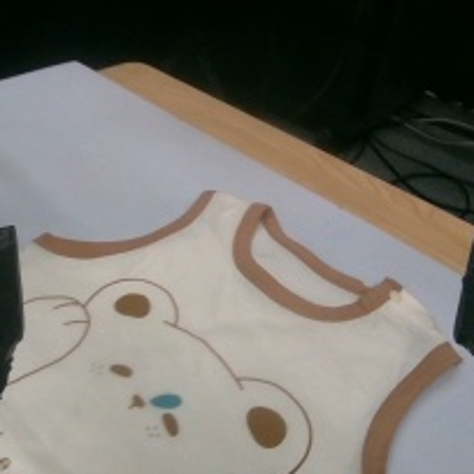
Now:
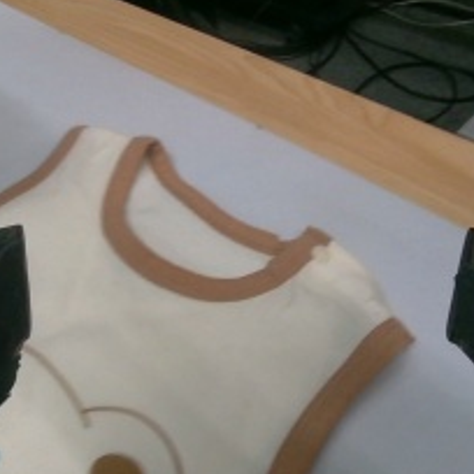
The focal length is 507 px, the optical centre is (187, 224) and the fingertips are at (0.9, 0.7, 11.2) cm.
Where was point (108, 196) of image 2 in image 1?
[236, 242]
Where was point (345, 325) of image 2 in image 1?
[415, 344]
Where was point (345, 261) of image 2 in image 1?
[412, 303]
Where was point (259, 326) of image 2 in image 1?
[353, 339]
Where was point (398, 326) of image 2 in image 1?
[451, 348]
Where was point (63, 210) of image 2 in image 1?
[206, 248]
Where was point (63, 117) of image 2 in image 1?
[193, 183]
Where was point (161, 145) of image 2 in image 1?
[272, 211]
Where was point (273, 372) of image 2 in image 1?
[365, 369]
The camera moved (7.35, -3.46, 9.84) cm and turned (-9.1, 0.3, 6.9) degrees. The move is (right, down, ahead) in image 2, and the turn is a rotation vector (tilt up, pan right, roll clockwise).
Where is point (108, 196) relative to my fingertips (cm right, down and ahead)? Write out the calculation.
Same point in image 1: (236, 242)
Lens distortion: small
Without the rotation = (236, 242) rotated by (9.1, -0.3, -6.9) degrees = (231, 155)
Shift in x = 231 - 108 = 123 px
Pixels from centre = 231 - 187 = 44 px
Depth = (focal length · move right - pixels from centre · move ahead) / shift = (507 · 7.35 - 44 · 9.84) / 123 = (3726.45 - 432.96) / 123 = 3293.49 / 123 = 26.8 cm
Right of the camera = (x - centre x) · depth / focal length = (108 - 187) · 26.8 / 507 = -4.2 cm
Down from the camera = (y - centre y) · depth / focal length = (196 - 224) · 26.8 / 507 = -1.5 cm
Offset = (right, down, depth) - fingertips = (-4.2, -1.5, 26.8) - (0.9, 0.7, 11.2) = (-5.1, -2.2, 15.6) cm
Would the fingertips close on that exact spot? no
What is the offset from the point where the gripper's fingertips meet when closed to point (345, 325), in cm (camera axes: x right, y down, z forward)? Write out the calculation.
Same point in image 1: (415, 344)
Lens distortion: small
Without the rotation = (415, 344) rotated by (9.1, -0.3, -6.9) degrees = (415, 234)
Shift in y = 234 - 325 = -91 px
Pixels from centre = 234 - 224 = 10 px
Depth = (focal length · move down - pixels from centre · move ahead) / shift = (507 · (-3.46) - 10 · 9.84) / (-91) = (-1754.22 - 98.4) / (-91) = -1852.62 / (-91) = 20.4 cm
Right of the camera = (x - centre x) · depth / focal length = (345 - 187) · 20.4 / 507 = 6.4 cm
Down from the camera = (y - centre y) · depth / focal length = (325 - 224) · 20.4 / 507 = 4.1 cm
Offset = (right, down, depth) - fingertips = (6.4, 4.1, 20.4) - (0.9, 0.7, 11.2) = (5.5, 3.4, 9.2) cm
Would the fingertips close on that exact spot? no
